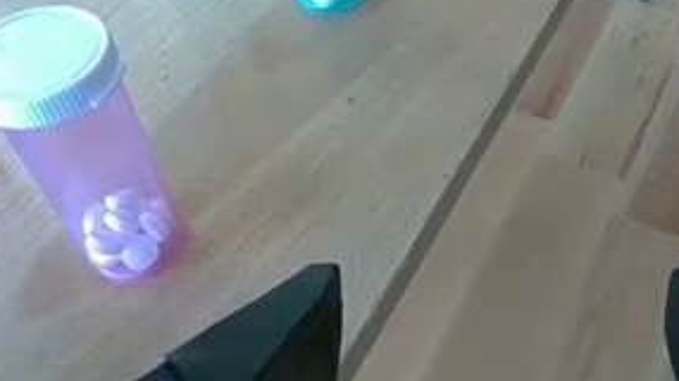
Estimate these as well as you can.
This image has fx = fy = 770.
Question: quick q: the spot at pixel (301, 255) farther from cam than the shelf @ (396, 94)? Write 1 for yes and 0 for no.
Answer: 0

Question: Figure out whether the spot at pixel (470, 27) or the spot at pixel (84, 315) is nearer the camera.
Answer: the spot at pixel (84, 315)

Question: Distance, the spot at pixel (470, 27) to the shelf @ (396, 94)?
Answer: 0.036m

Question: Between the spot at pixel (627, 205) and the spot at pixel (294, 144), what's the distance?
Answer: 0.217m

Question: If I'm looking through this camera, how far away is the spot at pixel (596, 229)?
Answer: 0.356m

